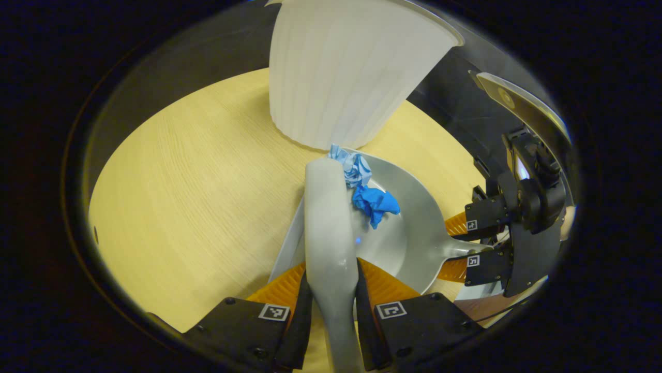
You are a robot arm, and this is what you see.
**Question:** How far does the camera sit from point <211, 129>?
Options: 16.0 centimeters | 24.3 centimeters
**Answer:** 24.3 centimeters

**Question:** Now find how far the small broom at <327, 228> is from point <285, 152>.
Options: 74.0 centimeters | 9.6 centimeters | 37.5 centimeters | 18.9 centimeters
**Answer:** 18.9 centimeters

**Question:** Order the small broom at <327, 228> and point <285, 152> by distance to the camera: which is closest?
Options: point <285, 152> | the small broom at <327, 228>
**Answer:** the small broom at <327, 228>

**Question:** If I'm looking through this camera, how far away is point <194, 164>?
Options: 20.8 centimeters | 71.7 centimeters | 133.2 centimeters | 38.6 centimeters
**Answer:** 20.8 centimeters

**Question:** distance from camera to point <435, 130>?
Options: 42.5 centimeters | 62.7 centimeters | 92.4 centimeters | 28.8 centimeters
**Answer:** 42.5 centimeters

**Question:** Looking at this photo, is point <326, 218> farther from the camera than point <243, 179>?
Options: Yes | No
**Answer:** No

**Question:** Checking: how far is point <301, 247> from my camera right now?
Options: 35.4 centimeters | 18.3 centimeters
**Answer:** 18.3 centimeters

